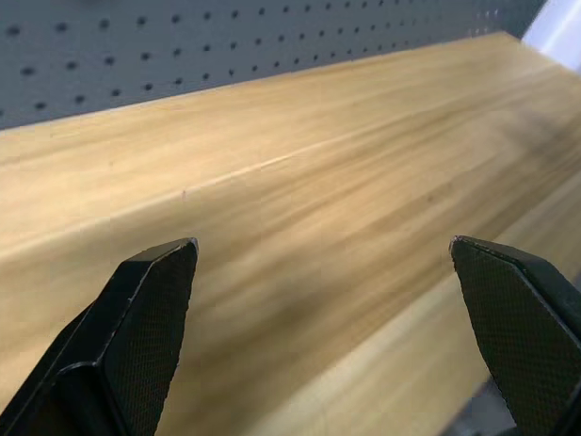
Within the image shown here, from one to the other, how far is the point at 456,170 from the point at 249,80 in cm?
19.4

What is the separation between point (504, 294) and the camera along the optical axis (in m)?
0.079

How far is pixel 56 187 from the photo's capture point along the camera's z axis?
0.717 feet

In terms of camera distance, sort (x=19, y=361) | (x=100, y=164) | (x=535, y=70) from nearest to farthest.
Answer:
(x=19, y=361)
(x=100, y=164)
(x=535, y=70)

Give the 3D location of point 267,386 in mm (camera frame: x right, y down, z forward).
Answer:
(-11, 80, 176)

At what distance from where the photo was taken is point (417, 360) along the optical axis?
200mm

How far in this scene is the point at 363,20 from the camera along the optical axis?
0.364m

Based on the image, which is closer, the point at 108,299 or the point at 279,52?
the point at 108,299

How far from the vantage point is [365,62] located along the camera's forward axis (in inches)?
15.46

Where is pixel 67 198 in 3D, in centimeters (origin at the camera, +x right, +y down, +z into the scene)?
(-13.0, -1.2, 21.6)

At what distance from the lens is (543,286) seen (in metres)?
0.070

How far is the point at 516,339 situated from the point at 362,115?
28.1 cm

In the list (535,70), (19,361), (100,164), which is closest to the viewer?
(19,361)

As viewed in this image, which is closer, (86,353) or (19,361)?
(86,353)

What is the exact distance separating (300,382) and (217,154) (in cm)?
16.0

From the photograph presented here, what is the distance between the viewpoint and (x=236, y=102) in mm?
304

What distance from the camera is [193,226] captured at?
0.222 m

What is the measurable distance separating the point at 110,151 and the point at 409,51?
355mm

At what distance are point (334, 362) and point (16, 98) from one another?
0.816ft

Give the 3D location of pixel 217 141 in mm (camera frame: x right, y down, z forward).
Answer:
(-53, -56, 271)

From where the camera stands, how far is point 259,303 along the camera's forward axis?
7.91 inches

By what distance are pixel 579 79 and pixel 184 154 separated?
0.552m

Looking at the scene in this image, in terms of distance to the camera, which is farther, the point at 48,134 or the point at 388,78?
the point at 388,78
